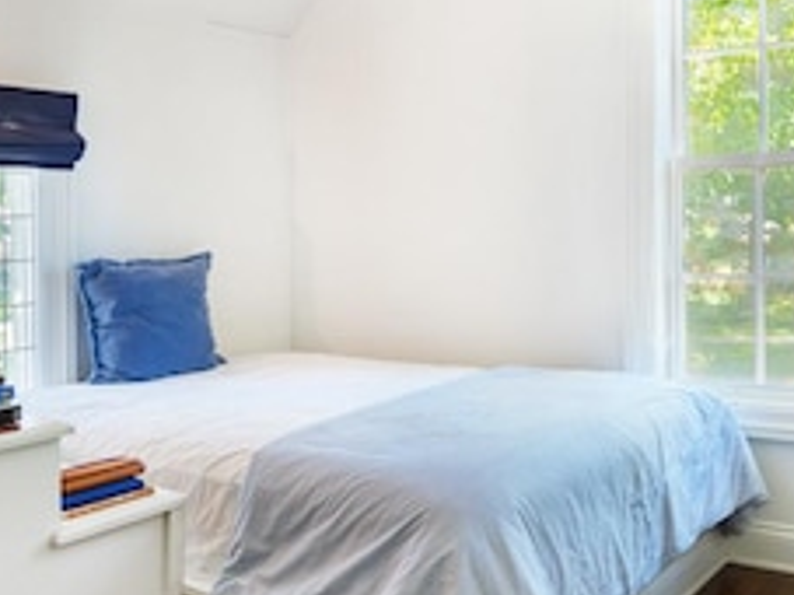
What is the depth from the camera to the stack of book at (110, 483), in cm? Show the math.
Opposite edges: (59, 494), (145, 471)
Actual size across the line of sight: about 21.9 cm
Size in the image = sqrt((145 - 59)^2 + (494 - 471)^2) = 89 px
Focal length: about 950 px
Depth = focal length * actual size / size in the image = 950 * 21.9 / 89 = 233.8 cm
